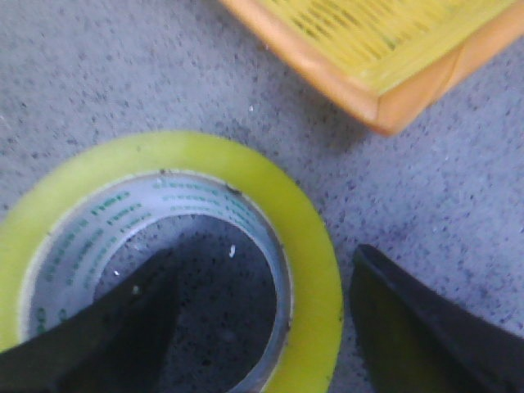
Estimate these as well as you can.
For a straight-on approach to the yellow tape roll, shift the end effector 0.5 in right and 0.5 in down.
